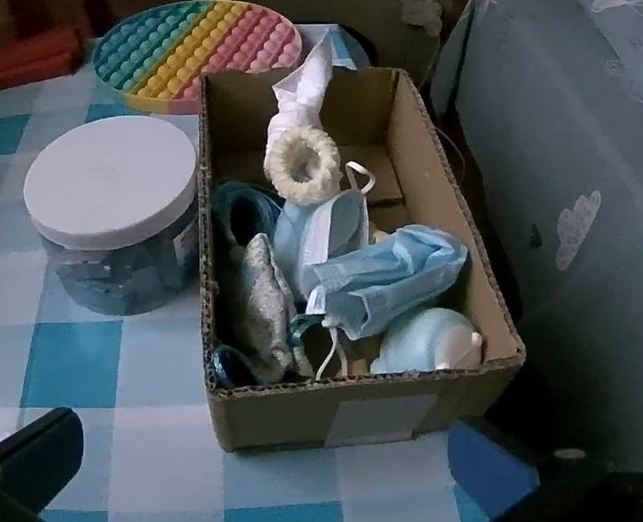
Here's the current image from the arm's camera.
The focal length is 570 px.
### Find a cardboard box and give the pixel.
(342, 419)

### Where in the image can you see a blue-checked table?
(72, 365)

